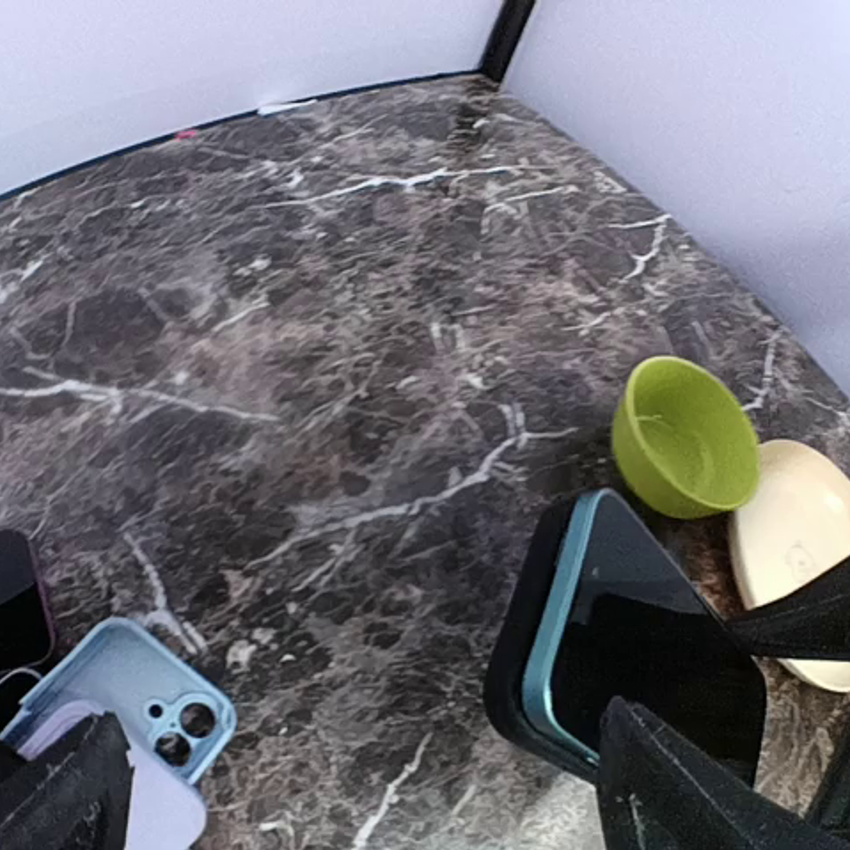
For this frame, decide whether the end effector is aligned with the light blue phone case seen at (540, 664) to within 3 centimeters.
No.
To get my fingers lined up with the small lime green bowl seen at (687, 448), which way and how far do I move sideways (cm)?
Right: 23.1 centimeters.
distance from camera to the light blue phone case seen at (540, 664) (cm)?
12.4 centimeters.
Along the gripper's pointing direction, would the small lime green bowl lie beyond a 10 centimeters advance?
Yes.
